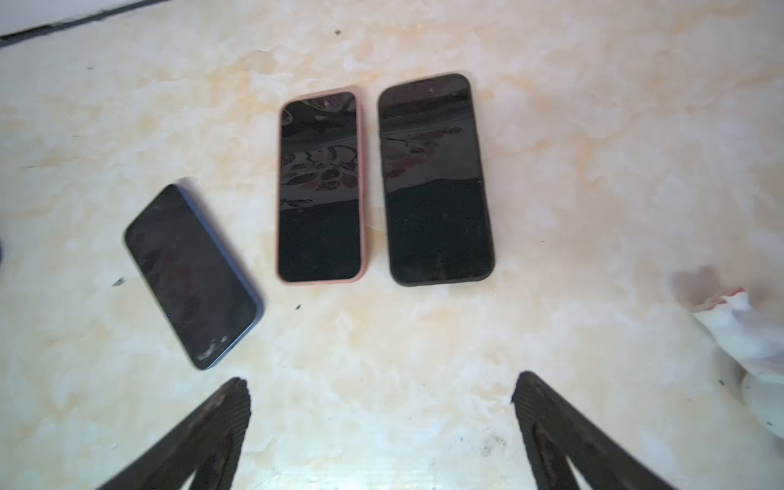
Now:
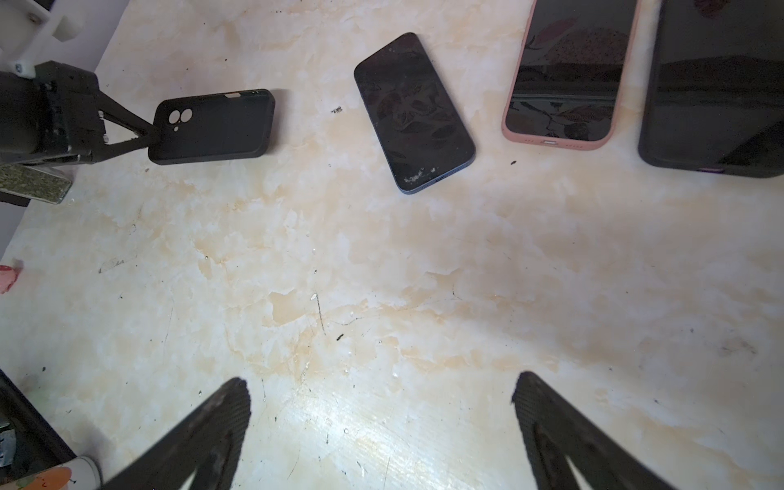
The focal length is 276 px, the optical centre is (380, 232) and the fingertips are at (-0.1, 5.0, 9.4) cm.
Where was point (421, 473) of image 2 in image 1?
out of view
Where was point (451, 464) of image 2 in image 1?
out of view
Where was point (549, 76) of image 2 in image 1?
[305, 216]
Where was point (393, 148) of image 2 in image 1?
[181, 323]
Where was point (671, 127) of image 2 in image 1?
[407, 248]
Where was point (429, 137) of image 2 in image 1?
[212, 304]
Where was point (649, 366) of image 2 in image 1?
[440, 485]
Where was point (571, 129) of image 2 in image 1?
[334, 268]
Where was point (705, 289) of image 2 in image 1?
[463, 395]
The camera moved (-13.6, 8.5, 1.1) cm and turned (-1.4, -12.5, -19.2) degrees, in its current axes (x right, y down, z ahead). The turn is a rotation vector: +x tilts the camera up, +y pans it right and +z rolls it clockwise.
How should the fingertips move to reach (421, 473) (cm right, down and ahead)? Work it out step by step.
Same point in image 1: out of view, so can't triangulate
Depth by eye ≈ 18.8 cm
Right of the camera ≈ 2.9 cm
Down from the camera ≈ 15.4 cm
Offset = (right, down, depth) - fingertips = (2.9, 15.4, 18.8) - (-0.1, 5.0, 9.4) = (3.0, 10.4, 9.4) cm
Would closing now pinch that exact spot? no
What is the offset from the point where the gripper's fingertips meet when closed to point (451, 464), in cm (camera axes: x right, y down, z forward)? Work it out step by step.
Same point in image 1: out of view, so can't triangulate
Depth by eye ≈ 18.3 cm
Right of the camera ≈ 4.8 cm
Down from the camera ≈ 14.4 cm
Offset = (right, down, depth) - fingertips = (4.8, 14.4, 18.3) - (-0.1, 5.0, 9.4) = (4.9, 9.4, 8.9) cm
Would closing now pinch that exact spot? no
